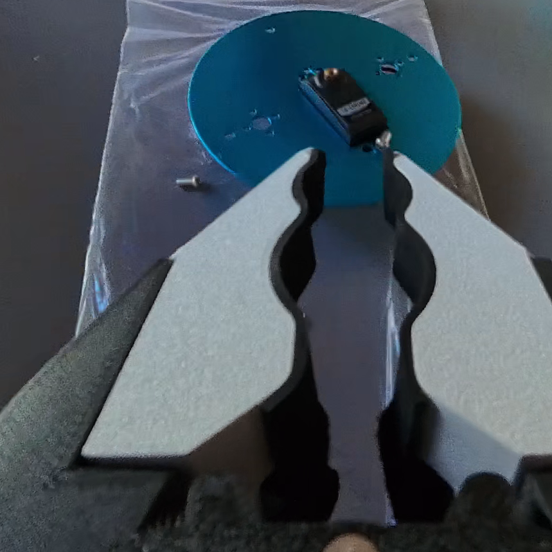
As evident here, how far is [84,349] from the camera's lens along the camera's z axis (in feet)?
0.280

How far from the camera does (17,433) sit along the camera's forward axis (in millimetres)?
75

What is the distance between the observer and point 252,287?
9.1 centimetres

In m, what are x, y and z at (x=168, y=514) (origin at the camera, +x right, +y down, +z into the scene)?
(-0.011, 0.027, 0.067)

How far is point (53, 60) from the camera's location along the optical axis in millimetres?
278

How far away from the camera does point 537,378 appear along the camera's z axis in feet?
0.229

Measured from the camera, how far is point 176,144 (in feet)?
0.826

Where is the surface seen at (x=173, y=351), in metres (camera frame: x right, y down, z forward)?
(-0.014, 0.010, 0.083)

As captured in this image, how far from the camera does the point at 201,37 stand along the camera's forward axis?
11.23 inches

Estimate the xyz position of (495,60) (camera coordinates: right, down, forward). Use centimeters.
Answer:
(13.2, -12.9, 27.8)

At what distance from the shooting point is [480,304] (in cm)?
8.2

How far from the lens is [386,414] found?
0.629 ft
